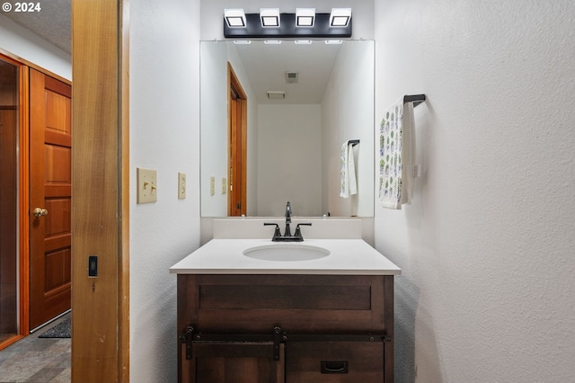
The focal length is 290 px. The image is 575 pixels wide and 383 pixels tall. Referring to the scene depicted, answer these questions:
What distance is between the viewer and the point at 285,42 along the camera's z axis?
167cm

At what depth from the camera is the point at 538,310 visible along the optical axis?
1.87 ft

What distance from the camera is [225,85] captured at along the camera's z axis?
5.58ft

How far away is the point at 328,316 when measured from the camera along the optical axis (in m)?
1.04

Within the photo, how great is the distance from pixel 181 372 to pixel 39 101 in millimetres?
2429

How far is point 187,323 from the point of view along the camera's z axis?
1042 mm

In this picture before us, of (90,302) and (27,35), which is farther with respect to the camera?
(27,35)

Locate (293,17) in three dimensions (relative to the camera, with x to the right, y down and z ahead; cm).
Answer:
(3, -100, 165)

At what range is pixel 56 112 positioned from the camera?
245 cm

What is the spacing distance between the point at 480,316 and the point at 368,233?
2.98 feet

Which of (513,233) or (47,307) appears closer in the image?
(513,233)

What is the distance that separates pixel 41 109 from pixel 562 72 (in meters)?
3.06

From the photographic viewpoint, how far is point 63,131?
2.52 metres

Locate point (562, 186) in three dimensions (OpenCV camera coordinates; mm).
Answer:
(498, -9, 521)

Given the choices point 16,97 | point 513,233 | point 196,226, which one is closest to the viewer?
point 513,233

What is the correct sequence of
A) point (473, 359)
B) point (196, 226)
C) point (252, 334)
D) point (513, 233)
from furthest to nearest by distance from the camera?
point (196, 226)
point (252, 334)
point (473, 359)
point (513, 233)

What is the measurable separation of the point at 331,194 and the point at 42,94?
7.99 ft

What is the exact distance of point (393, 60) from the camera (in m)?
1.37

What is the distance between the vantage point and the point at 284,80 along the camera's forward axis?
1688mm

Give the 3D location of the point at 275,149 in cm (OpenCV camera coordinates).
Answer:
(-7, -25, 170)

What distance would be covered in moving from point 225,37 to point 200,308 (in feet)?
4.80

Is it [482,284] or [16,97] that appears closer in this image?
[482,284]

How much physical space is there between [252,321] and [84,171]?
73 cm
